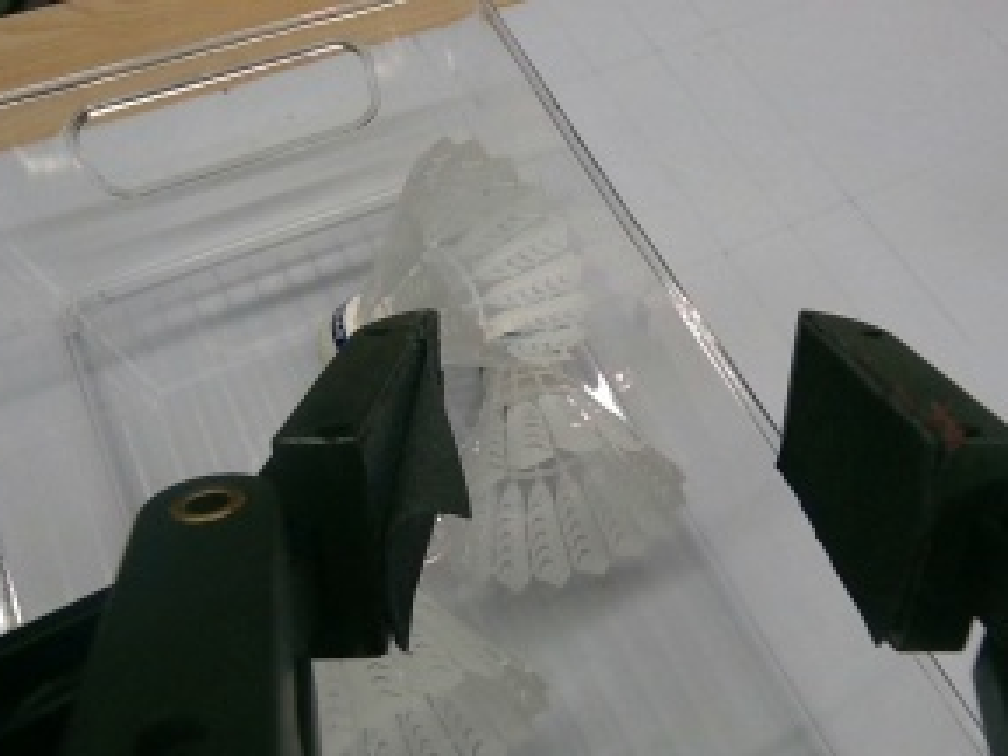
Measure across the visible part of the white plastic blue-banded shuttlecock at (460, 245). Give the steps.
True span ≈ 5.9 cm
Opposite edges: (452, 360), (468, 140)
Span in the image = sqrt((468 - 452)^2 + (360 - 140)^2) = 221 px
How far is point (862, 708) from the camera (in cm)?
21.8
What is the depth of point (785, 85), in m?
0.32
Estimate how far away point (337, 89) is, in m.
0.30
